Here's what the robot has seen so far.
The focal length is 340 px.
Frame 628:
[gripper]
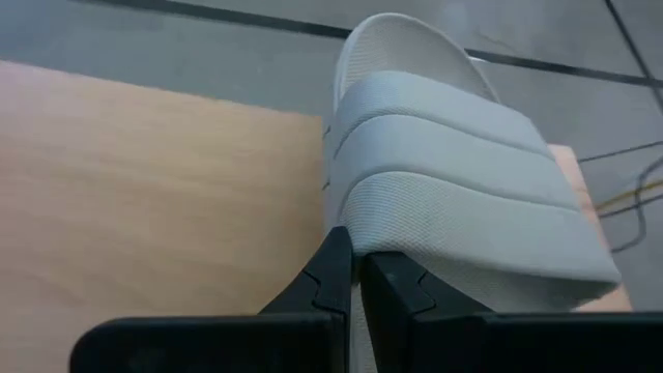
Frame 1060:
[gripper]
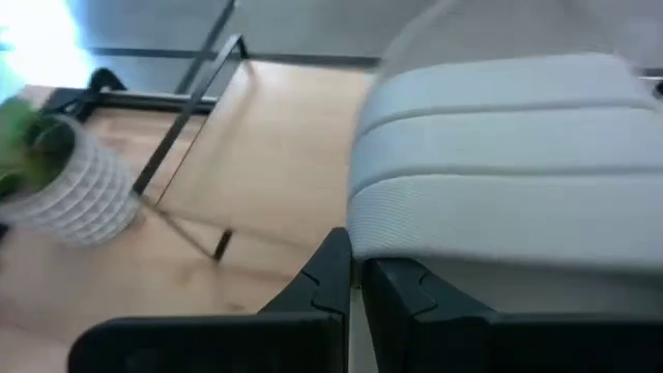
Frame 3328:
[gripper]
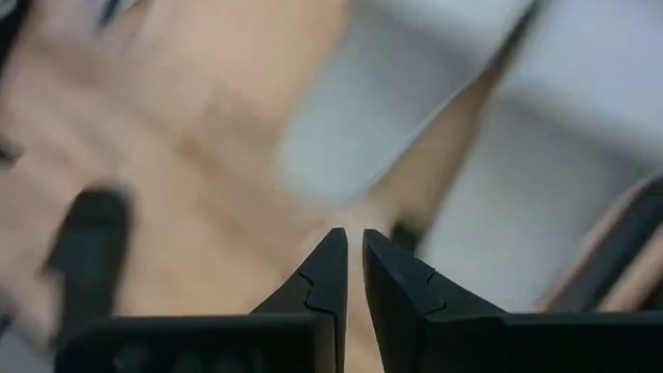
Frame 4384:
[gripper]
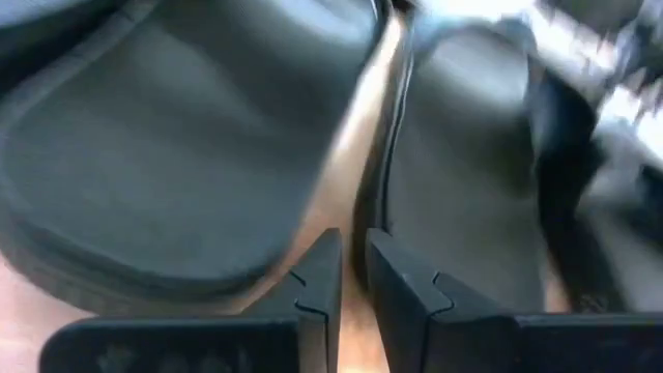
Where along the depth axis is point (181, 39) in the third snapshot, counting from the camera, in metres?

0.47 metres

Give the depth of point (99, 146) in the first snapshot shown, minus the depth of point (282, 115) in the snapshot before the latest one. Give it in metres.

-0.20 metres

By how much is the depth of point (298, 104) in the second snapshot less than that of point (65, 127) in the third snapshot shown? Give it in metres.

0.17 metres

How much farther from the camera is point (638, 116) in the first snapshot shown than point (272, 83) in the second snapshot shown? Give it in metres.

1.41 metres

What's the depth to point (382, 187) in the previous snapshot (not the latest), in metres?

0.41 metres

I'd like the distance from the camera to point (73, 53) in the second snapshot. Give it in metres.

1.98 metres

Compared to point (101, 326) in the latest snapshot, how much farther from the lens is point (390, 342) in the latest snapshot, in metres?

0.05 metres

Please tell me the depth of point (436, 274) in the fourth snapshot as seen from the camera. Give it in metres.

0.07 metres

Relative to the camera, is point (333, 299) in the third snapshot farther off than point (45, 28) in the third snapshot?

no

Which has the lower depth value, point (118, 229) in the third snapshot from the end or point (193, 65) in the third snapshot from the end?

point (118, 229) in the third snapshot from the end

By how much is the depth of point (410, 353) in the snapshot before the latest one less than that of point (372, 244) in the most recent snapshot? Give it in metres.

0.03 metres

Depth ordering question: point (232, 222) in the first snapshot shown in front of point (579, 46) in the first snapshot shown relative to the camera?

yes

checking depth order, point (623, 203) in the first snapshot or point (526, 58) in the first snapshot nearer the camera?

point (623, 203) in the first snapshot

